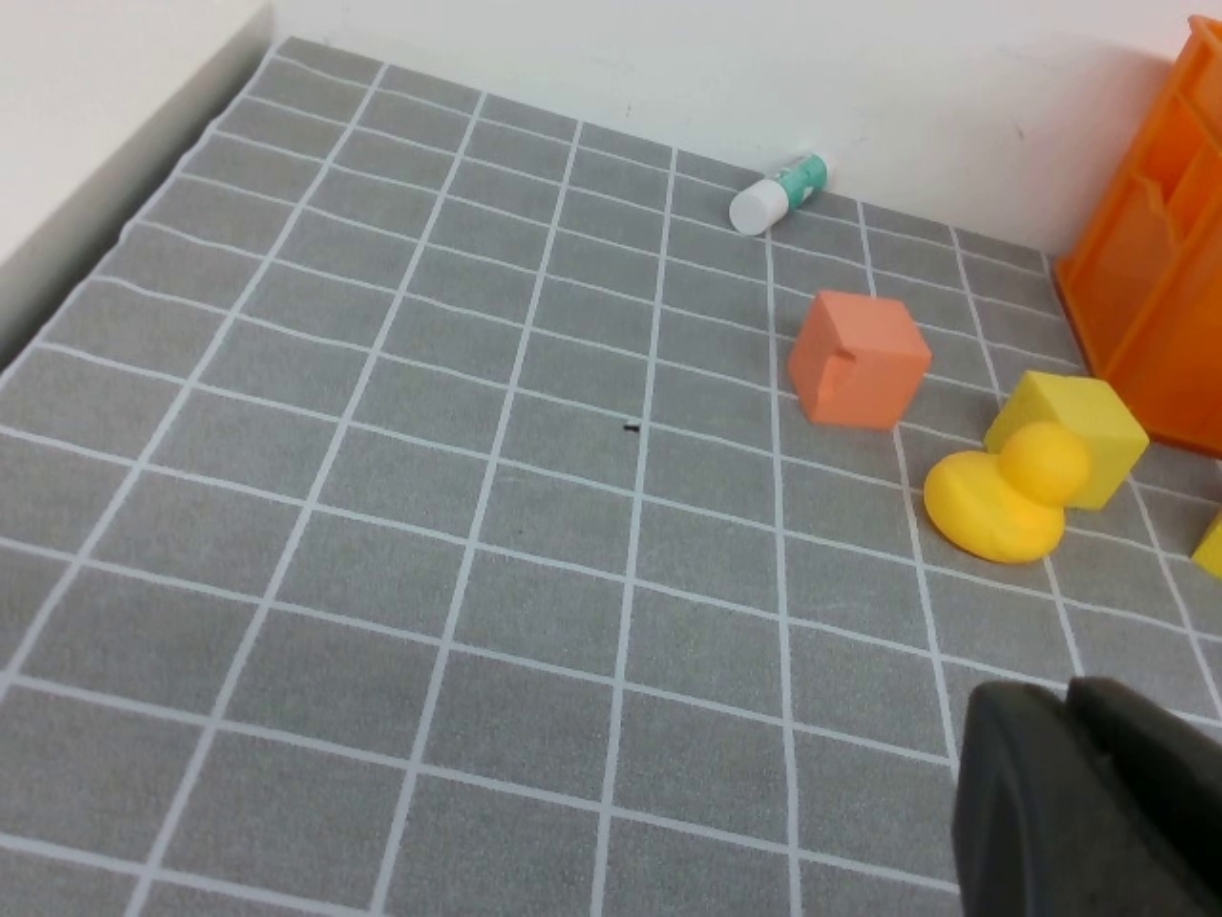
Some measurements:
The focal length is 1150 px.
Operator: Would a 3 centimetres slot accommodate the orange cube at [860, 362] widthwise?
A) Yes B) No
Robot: B) No
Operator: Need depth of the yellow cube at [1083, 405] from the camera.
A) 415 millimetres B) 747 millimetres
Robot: A) 415 millimetres
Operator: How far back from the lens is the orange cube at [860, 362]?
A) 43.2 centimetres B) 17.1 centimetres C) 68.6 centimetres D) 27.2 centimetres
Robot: A) 43.2 centimetres
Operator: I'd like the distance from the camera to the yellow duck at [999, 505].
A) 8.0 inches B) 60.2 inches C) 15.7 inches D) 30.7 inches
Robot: C) 15.7 inches
